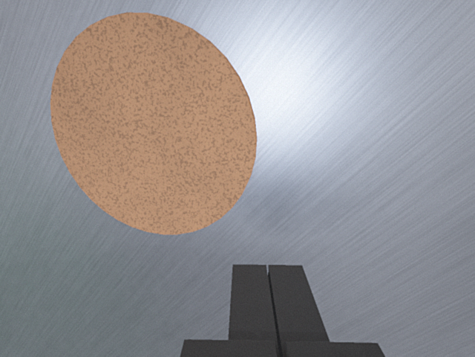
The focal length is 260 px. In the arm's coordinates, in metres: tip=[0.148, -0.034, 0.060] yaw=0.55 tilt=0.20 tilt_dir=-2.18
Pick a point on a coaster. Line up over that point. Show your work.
Coaster: at (154, 123)
Going straight down, the gripper lands at: (272, 236)
Gap right in the picture ≈ -0.055 m
Gap up in the picture ≈ 0.055 m
Picture right, in the arm's axes = (cos(yaw), sin(yaw)) = (cos(0.55), sin(0.55)) = (0.853, 0.523)
Picture up, in the arm's axes = (-sin(yaw), cos(yaw)) = (-0.523, 0.853)
Move = gap right * picture right + gap up * picture up = -0.055 * (0.853, 0.523) + 0.055 * (-0.523, 0.853) = (-0.076, 0.018) m
Goal = tip + move = (0.148, -0.034) + (-0.076, 0.018) = (0.072, -0.016) m
Length of the move = sqrt((-0.076)^2 + 0.018^2) = 0.078 m
Already lined up (within 0.02 m)? 0.078 >= 0.02, so no
